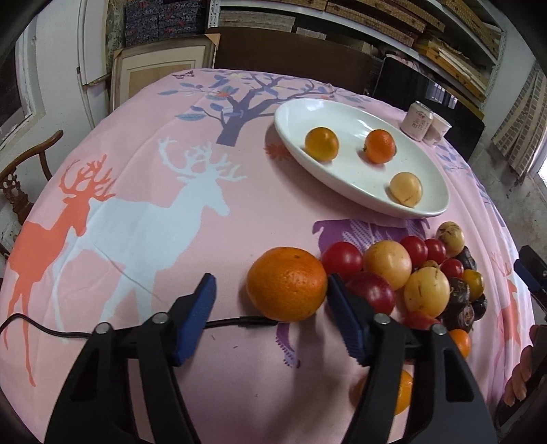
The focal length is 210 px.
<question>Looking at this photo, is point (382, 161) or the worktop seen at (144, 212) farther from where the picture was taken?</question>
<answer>Point (382, 161)</answer>
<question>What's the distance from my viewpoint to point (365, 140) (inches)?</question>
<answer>9.4 inches</answer>
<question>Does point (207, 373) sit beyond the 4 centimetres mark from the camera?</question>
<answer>Yes</answer>
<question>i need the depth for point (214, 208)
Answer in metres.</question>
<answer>0.170 metres</answer>
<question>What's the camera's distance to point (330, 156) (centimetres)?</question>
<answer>21.0 centimetres</answer>
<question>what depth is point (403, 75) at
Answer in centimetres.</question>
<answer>169.4 centimetres</answer>
